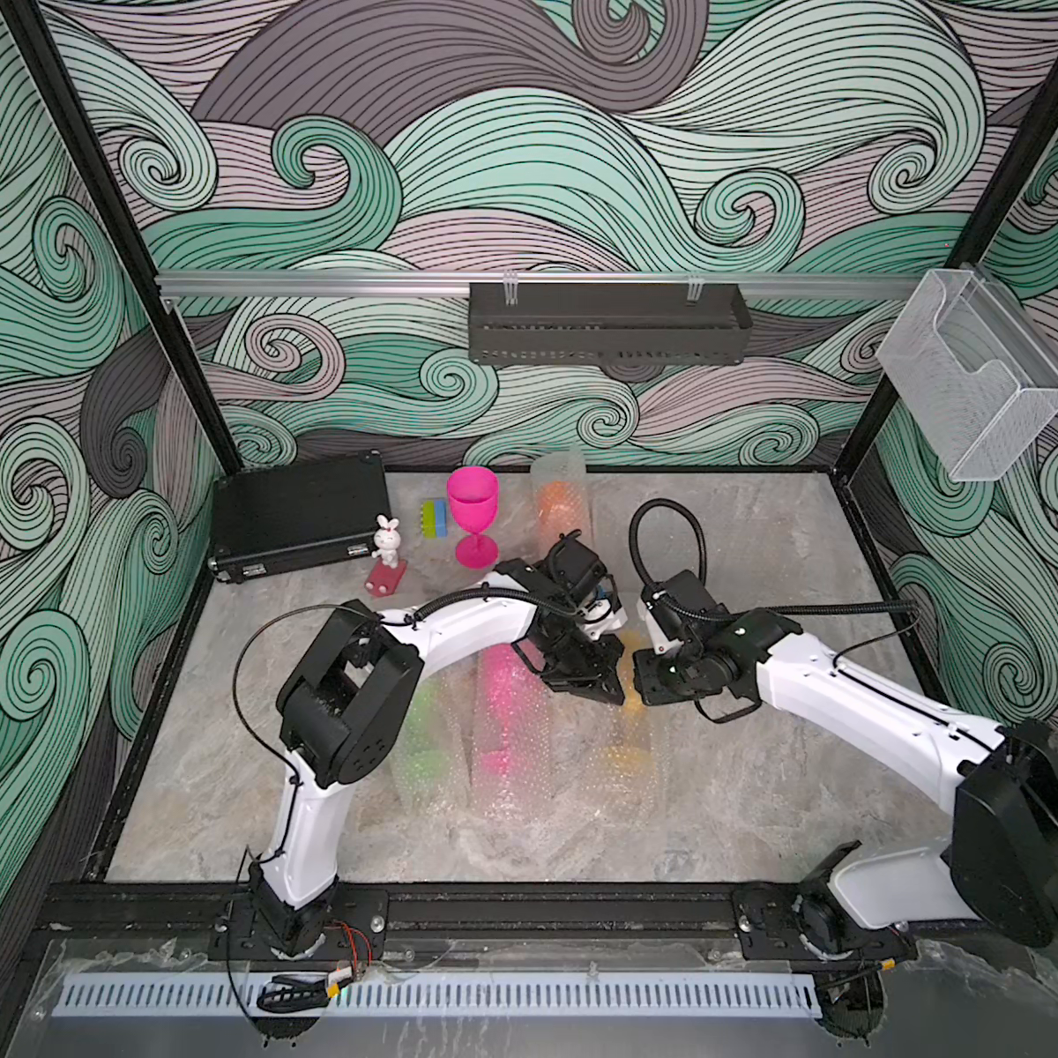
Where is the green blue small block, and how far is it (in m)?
(432, 516), 1.164 m
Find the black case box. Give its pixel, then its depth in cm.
(332, 508), 116.0 cm
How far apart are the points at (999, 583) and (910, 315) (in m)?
0.407
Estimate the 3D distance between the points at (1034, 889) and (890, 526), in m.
0.835
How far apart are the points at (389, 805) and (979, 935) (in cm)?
71.7
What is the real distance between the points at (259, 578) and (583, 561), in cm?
58.9
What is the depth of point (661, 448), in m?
1.241
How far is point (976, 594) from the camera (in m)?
0.939
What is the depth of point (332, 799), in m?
0.559
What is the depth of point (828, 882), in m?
0.642
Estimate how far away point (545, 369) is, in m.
1.096
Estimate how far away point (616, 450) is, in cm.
124.3
